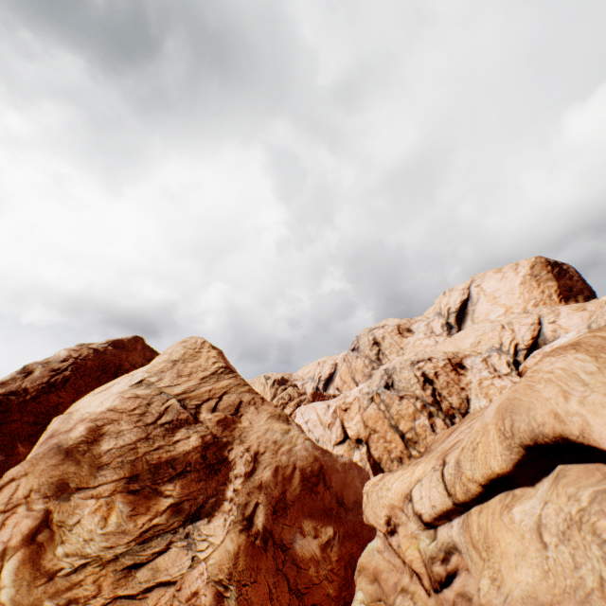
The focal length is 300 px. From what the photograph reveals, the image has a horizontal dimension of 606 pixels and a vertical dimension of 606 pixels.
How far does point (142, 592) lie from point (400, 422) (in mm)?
33236

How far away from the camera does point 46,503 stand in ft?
62.9

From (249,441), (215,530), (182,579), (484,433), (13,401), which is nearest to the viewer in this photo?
(484,433)

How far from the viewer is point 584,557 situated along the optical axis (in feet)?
25.1

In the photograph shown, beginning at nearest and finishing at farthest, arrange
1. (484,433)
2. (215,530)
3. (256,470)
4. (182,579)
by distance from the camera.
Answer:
(484,433) → (182,579) → (215,530) → (256,470)

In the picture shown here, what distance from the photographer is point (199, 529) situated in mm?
19750

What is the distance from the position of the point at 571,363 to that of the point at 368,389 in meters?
40.3

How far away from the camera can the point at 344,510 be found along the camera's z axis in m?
22.7

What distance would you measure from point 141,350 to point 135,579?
40.1 metres

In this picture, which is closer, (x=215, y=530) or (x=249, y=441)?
(x=215, y=530)

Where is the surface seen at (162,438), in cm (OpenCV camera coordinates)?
(-1067, 1031, 2298)

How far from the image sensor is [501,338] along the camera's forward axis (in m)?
43.8

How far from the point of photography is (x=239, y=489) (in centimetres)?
2181

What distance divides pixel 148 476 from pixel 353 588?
15.7m

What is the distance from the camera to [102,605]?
16.4 metres

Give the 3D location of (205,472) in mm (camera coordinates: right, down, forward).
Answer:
(-7182, 12577, 22422)

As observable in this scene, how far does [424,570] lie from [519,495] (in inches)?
242

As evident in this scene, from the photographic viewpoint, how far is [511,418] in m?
9.97

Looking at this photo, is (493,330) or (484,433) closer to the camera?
(484,433)

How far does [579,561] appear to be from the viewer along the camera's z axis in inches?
305

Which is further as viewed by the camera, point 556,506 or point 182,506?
point 182,506

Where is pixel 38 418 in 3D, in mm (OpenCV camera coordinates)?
(-32399, 14084, 37094)

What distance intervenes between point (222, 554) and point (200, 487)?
15.0ft
